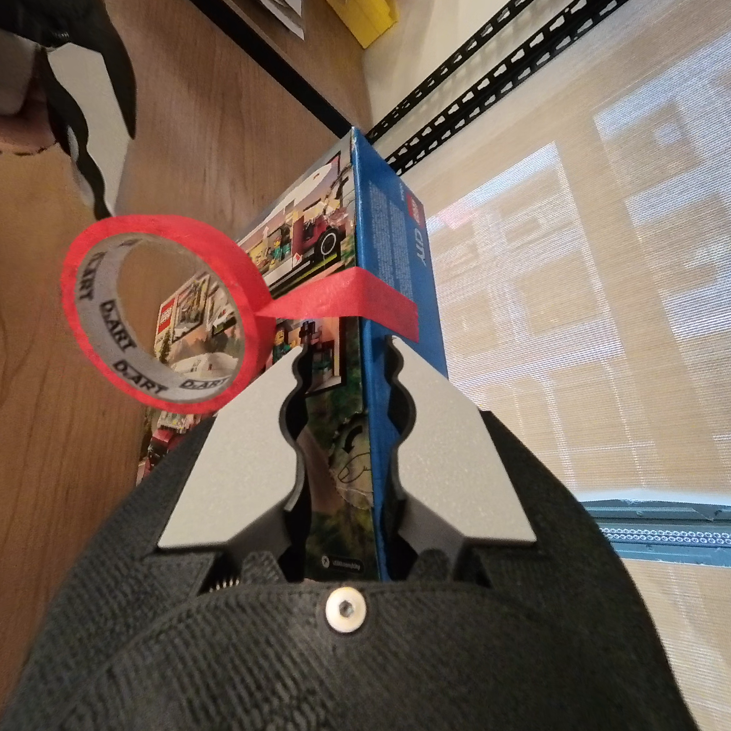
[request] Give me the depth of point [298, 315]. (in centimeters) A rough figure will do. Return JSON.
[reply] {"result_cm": 15}
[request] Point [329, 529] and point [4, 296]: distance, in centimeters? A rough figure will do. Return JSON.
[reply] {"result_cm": 31}
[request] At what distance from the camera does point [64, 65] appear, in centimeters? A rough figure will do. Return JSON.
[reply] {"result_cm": 16}
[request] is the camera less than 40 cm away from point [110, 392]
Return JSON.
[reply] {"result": true}
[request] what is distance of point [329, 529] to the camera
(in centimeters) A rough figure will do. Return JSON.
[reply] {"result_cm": 13}
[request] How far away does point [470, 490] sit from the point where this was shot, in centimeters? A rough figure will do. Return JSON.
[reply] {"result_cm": 7}
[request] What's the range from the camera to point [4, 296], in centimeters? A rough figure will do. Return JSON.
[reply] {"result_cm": 25}
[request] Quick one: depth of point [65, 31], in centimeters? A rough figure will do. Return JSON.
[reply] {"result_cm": 16}
